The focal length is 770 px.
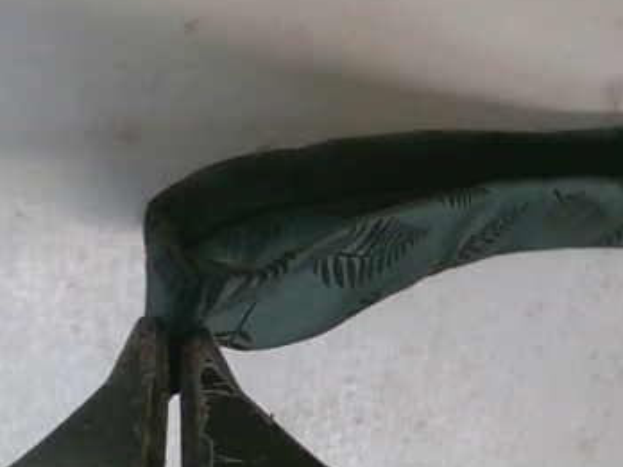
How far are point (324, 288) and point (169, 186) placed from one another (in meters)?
0.048

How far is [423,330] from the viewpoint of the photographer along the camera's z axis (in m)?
0.258

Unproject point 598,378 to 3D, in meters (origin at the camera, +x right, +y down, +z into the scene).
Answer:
(0.114, 0.059, 0.332)

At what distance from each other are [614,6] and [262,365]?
0.143 meters

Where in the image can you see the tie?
(428, 217)

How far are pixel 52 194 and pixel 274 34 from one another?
62mm

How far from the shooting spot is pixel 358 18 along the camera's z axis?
189mm

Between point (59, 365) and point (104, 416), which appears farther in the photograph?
point (59, 365)

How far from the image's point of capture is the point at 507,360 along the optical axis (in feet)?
0.955

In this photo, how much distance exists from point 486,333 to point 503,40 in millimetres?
105

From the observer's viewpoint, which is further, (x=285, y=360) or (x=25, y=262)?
(x=285, y=360)

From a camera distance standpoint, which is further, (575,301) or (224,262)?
(575,301)

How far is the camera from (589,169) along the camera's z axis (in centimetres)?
25.5

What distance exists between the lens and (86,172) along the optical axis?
0.168 metres

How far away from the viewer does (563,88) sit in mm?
239

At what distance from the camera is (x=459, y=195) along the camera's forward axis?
21.9 cm

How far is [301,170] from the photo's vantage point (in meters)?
0.195

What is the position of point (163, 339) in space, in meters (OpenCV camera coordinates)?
(-0.025, 0.018, 0.128)
